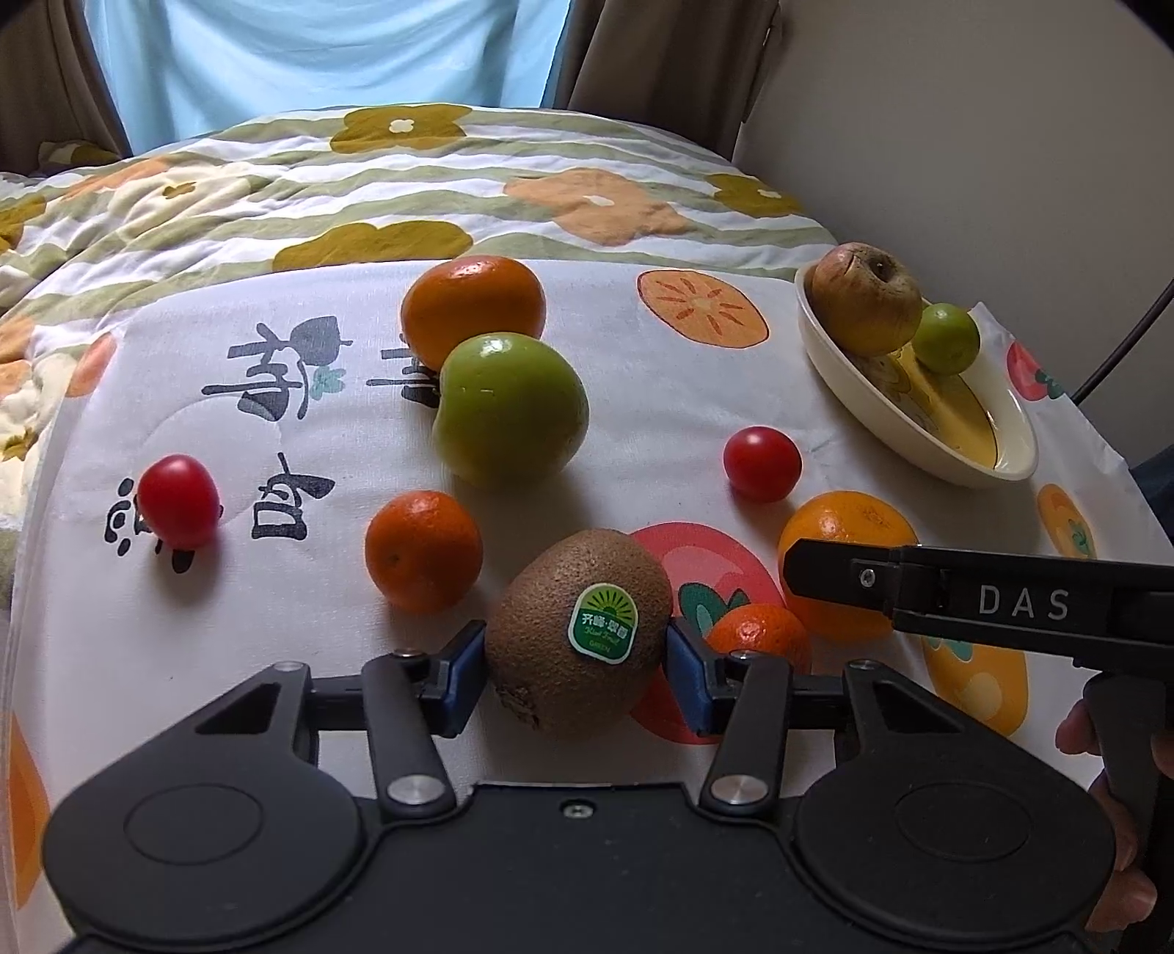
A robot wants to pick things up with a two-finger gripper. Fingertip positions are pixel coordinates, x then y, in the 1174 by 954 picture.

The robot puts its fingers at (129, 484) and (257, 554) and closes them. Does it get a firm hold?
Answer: Yes

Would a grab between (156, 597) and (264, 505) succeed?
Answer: No

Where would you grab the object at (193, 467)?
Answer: [[134, 556], [240, 474]]

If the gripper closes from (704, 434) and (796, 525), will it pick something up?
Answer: Yes

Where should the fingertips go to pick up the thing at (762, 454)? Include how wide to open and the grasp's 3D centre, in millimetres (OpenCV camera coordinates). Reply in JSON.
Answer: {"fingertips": [[681, 451], [820, 501]], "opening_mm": 69, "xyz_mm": [76, -14, 230]}

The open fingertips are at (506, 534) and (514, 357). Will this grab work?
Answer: Yes

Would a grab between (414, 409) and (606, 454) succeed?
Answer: Yes

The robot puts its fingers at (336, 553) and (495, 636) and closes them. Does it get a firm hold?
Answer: Yes

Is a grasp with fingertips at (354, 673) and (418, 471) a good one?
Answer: No

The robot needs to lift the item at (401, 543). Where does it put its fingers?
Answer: [[339, 578], [511, 565]]

